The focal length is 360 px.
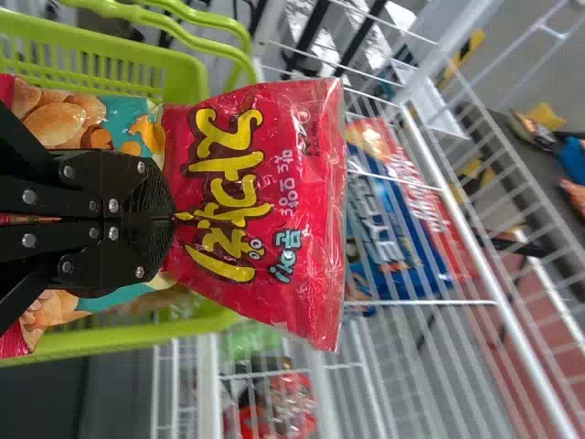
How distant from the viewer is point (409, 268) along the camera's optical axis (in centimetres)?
44.0

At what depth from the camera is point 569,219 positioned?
3.512 feet

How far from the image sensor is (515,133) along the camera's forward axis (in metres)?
1.296

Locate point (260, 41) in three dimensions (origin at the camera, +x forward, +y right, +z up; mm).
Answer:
(462, -47, 227)

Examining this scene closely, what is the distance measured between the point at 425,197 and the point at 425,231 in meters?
0.053

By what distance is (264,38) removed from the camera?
18.03 inches

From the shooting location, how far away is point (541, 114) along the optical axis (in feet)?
5.071

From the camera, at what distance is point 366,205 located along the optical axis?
0.479 metres

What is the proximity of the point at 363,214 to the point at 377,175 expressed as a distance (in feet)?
0.195

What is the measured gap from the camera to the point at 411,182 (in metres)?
0.473

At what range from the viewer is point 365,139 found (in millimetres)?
519

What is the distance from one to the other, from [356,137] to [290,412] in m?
0.441

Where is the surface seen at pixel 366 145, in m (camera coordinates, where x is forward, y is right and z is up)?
(0.513, 0.099, 0.102)

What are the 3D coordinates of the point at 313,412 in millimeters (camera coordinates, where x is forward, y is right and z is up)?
(583, 27, -318)

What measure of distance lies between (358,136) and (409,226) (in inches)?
5.95

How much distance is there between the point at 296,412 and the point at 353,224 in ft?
1.075

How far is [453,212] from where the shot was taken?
46.5 cm
